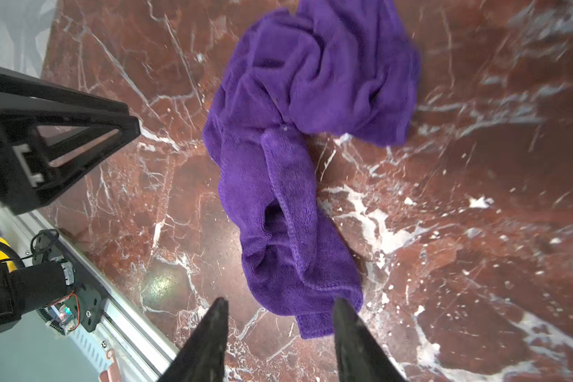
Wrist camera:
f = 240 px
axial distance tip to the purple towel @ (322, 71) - 15.8 cm
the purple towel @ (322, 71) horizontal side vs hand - right
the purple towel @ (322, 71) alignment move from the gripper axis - right: 4.2 cm, up: 6.9 cm
